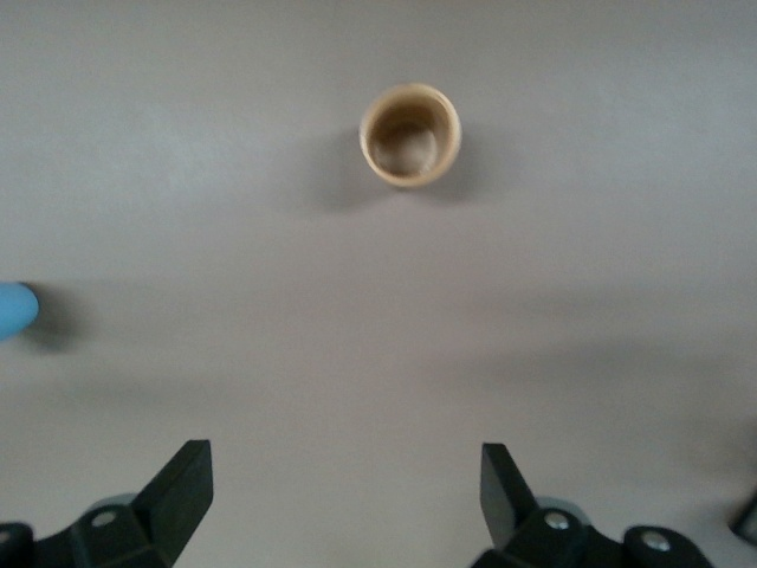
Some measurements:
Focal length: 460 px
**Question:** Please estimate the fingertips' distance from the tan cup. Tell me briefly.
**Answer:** About 41 centimetres from the tan cup.

